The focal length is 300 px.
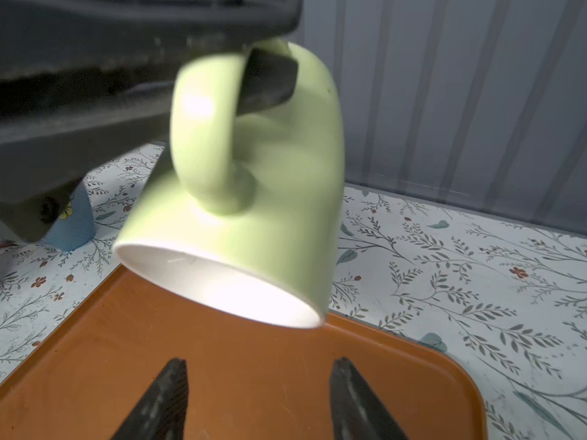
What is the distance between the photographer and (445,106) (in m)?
0.39

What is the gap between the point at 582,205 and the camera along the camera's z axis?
399 mm

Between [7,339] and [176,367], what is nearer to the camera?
[176,367]

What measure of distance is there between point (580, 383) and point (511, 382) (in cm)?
5.2

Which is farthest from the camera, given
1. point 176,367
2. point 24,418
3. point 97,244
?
point 97,244

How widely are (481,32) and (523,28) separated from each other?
1.40 inches

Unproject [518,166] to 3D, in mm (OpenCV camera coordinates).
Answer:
(274, -63, 401)

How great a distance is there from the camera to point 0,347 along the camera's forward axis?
0.955 ft

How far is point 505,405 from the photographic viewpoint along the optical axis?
0.27 meters

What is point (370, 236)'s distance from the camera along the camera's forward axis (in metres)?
0.41

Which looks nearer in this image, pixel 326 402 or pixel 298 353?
pixel 326 402

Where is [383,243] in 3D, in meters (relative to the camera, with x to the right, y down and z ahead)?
(0.111, 0.026, 0.399)

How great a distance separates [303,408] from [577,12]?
41.8 cm

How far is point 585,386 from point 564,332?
47 millimetres

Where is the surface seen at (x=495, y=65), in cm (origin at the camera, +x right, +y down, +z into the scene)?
(22.1, -16.1, 35.2)

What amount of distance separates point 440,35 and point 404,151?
140mm

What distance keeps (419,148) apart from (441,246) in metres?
0.13

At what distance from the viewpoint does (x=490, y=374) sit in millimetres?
283

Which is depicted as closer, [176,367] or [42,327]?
[176,367]

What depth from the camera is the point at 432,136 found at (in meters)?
0.42

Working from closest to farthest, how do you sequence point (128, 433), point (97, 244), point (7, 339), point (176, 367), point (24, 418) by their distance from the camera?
point (128, 433), point (176, 367), point (24, 418), point (7, 339), point (97, 244)

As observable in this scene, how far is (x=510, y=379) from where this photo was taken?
0.28 metres

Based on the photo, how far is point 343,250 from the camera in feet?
1.28
